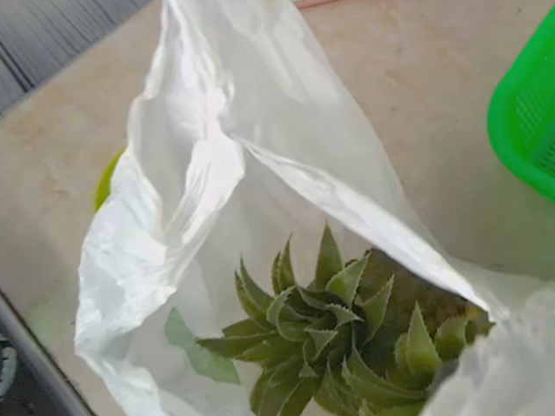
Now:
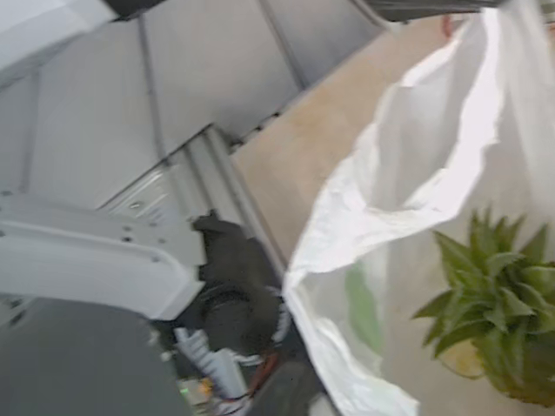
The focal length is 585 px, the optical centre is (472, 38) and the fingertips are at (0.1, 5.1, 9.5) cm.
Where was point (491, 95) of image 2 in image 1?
[205, 67]
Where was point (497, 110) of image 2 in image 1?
[219, 84]
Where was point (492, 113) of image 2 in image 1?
[216, 89]
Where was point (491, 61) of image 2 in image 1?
[186, 27]
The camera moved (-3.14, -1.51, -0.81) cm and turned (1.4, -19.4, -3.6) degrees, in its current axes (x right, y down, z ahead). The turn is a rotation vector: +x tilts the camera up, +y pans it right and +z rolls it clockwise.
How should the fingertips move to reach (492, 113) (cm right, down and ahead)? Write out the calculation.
Match in image 1: (216, 89)
Lens distortion: small
Corrected for the turn = (216, 89) rotated by (-1.4, 19.4, 3.6) degrees = (425, 90)
Shift in x = 425 - 492 = -67 px
Pixels from centre = 425 - 472 = -47 px
Depth = (focal length * move right - pixels from centre * move ahead) / shift = (585 * (-3.14) - (-47) * (-0.81)) / (-67) = (-1836.9 - 38.07) / (-67) = -1874.97 / (-67) = 28.0 cm
Right of the camera ~ 1.0 cm
Down from the camera ~ 3.3 cm
Offset = (right, down, depth) - fingertips = (1.0, 3.3, 28.0) - (0.1, 5.1, 9.5) = (0.9, -1.8, 18.5) cm
Would closing now pinch that exact spot? no
